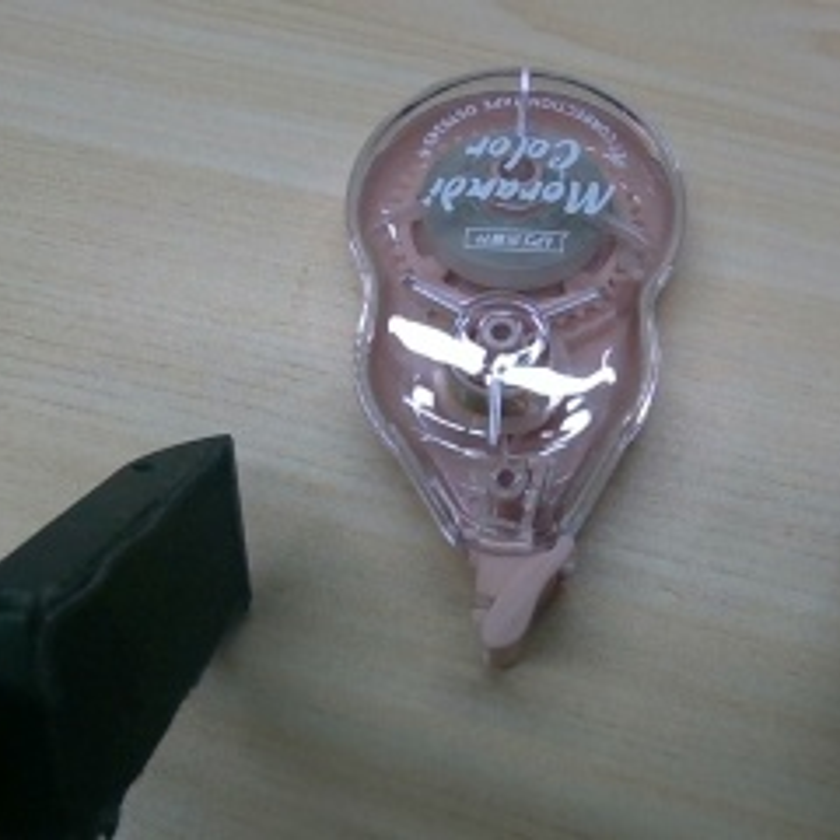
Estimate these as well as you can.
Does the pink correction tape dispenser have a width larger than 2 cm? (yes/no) Yes.
